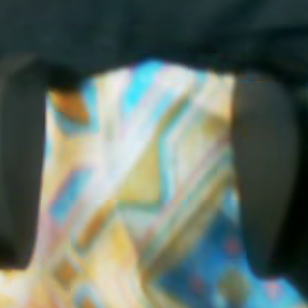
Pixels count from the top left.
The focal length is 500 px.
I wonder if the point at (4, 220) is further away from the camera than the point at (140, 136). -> no
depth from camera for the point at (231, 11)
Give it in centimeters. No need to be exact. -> Its depth is about 10 cm.
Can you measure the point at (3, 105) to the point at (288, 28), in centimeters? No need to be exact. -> The distance is about 6 cm.
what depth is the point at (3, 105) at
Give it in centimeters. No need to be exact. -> Its depth is about 8 cm.
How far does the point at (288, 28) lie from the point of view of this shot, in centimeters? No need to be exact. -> The depth is 10 cm.
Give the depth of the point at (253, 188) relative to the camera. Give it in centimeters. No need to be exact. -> About 9 cm from the camera.
